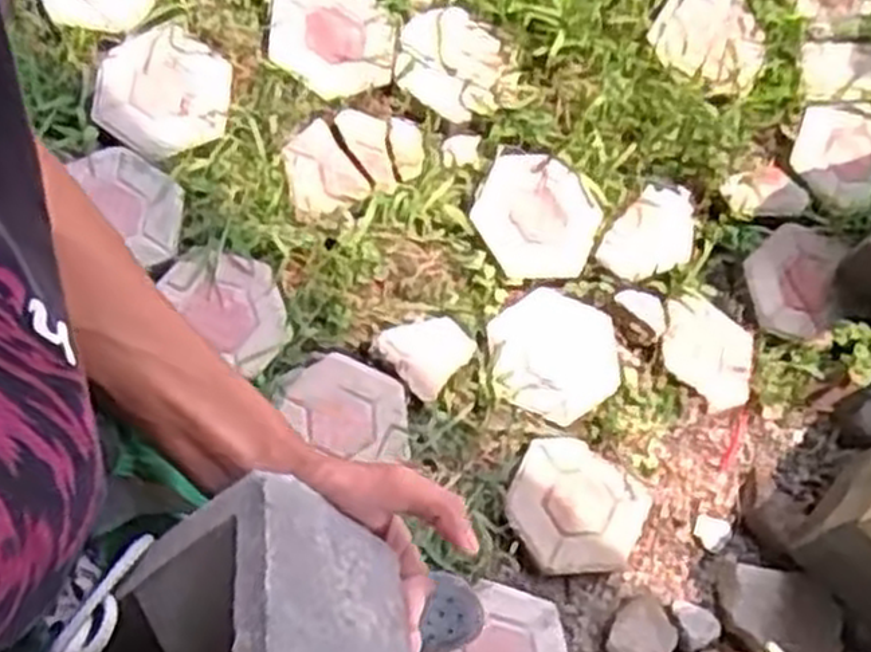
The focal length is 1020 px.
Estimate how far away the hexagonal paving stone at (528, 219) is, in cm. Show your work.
Edges: (469, 218), (602, 218)
Real span ≈ 20.9 cm
Span in pixels = 602 - 469 = 133 px
Distance = focal length × real span / span in pixels = 1020 × 20.9 / 133 = 160.3 cm
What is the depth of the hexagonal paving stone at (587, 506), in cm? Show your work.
Edges: (504, 506), (651, 506)
Real span ≈ 21.5 cm
Span in pixels = 651 - 504 = 147 px
Distance = focal length × real span / span in pixels = 1020 × 21.5 / 147 = 149.2 cm
